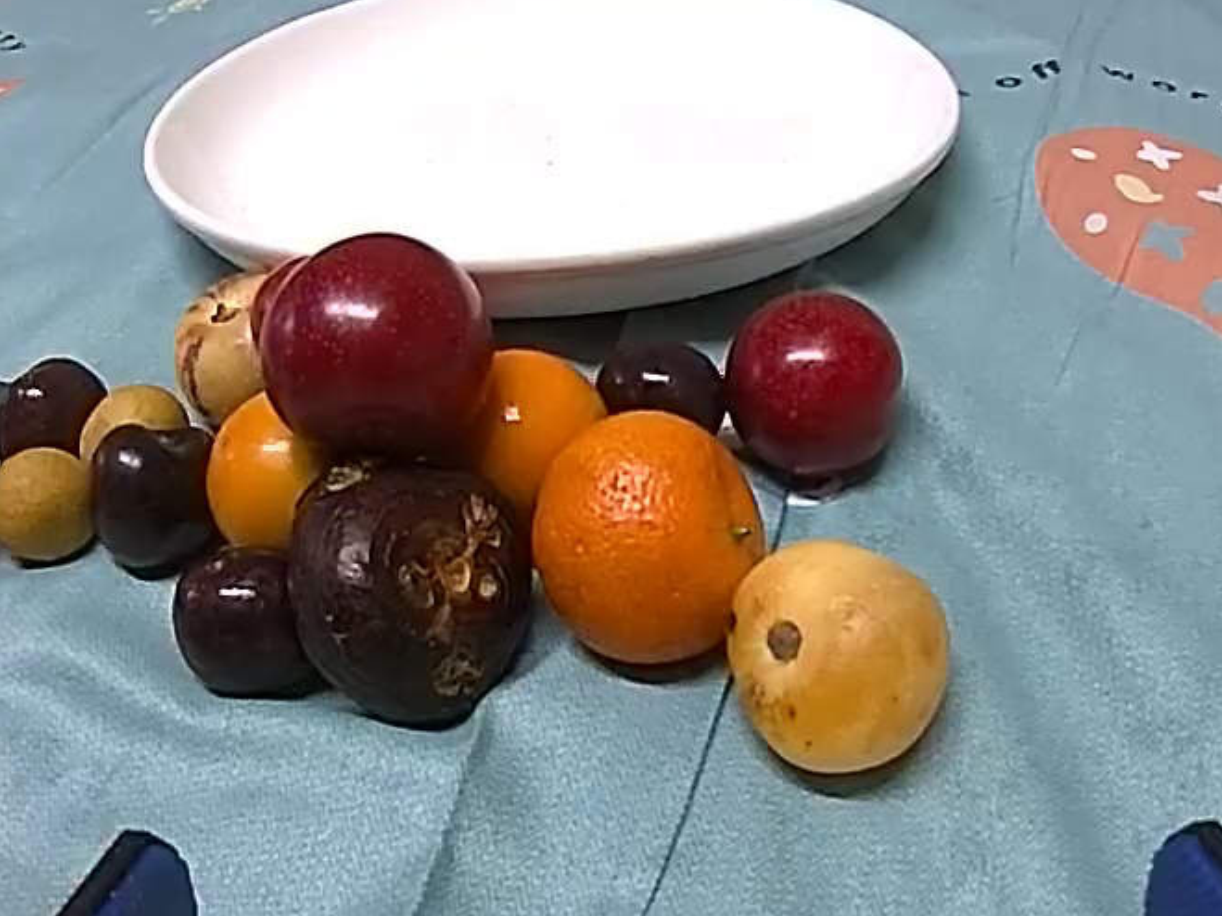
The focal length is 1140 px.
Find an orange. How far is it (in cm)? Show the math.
Location: (648, 529)
Edges: (591, 648), (696, 429)
Size in the image = √((696 − 591)² + (648 − 429)²) = 243 px
Physical size ≈ 4.2 cm
Depth = focal length × physical size ÷ size in the image = 1140 × 4.2 ÷ 243 = 19.7 cm
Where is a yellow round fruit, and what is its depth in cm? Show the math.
Location: (842, 636)
Edges: (839, 542), (839, 774)
Size in the image = 774 − 542 = 232 px
Physical size ≈ 3.7 cm
Depth = focal length × physical size ÷ size in the image = 1140 × 3.7 ÷ 232 = 18.2 cm
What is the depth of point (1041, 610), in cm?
21.0
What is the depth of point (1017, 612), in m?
0.211
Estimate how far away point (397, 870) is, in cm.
17.2
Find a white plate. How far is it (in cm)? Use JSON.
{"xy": [596, 136], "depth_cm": 36.5}
